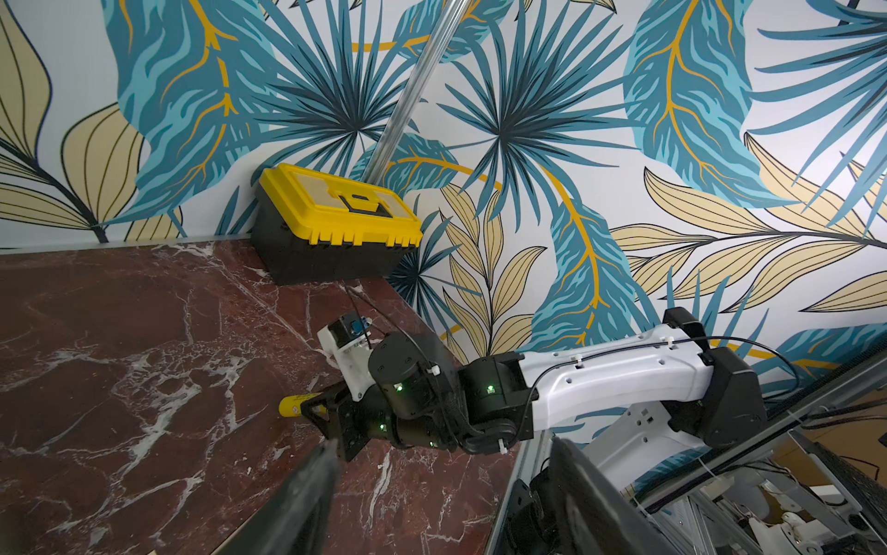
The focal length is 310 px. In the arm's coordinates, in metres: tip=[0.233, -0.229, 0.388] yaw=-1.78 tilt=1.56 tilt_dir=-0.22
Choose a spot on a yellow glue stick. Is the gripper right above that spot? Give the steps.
Yellow glue stick: pixel (292, 406)
Going straight down, the gripper lands: below the picture
Error right in the picture ~ -0.029 m
Error up in the picture ~ 0.242 m
Picture right, in the arm's axes = (cos(yaw), sin(yaw)) = (cos(-1.78), sin(-1.78)) = (-0.208, -0.978)
Picture up, in the arm's axes = (-sin(yaw), cos(yaw)) = (0.978, -0.208)
Move = error right * picture right + error up * picture up = -0.029 * (-0.208, -0.978) + 0.242 * (0.978, -0.208) = (0.243, -0.022) m
Goal = tip + move = (0.233, -0.229) + (0.243, -0.022) = (0.476, -0.251) m
Distance to move = sqrt(0.243**2 + (-0.022)**2) = 0.244 m
Lined up (within 0.02 m)? 0.244 >= 0.02, so no
